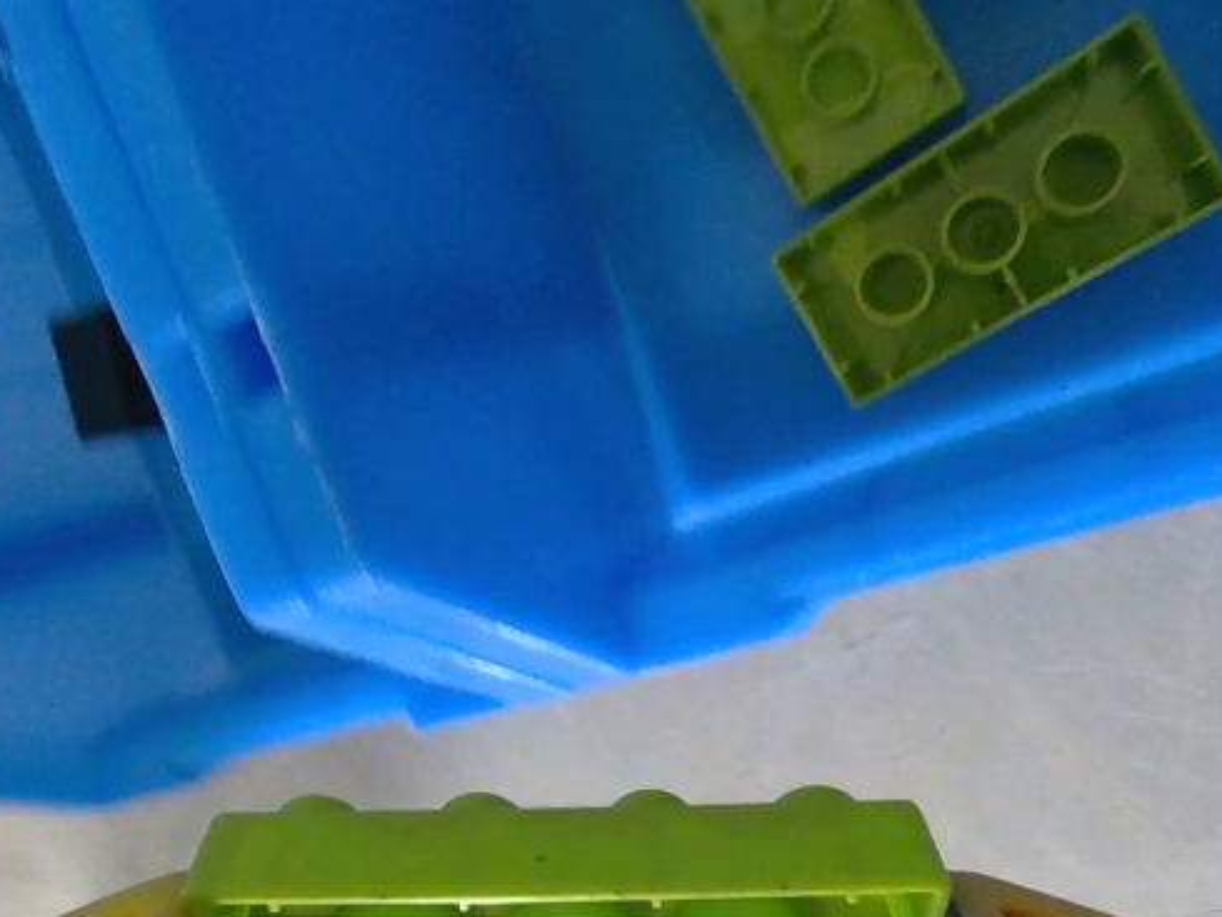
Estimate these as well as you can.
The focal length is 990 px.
The lime-green lego brick seen at <1095, 161> less wide than 61 mm?
[A] Yes
[B] No
[A] Yes
Tell me how far into the scene the lime-green lego brick seen at <1095, 161> sits, measured from the camera.
[A] 33 mm
[B] 337 mm
[C] 71 mm
[D] 155 mm
[D] 155 mm
Measure the lime-green lego brick seen at <1095, 161> to the blue tray seen at <433, 228>, straight line.
[A] 45 mm
[B] 106 mm
[C] 69 mm
[D] 30 mm
[B] 106 mm
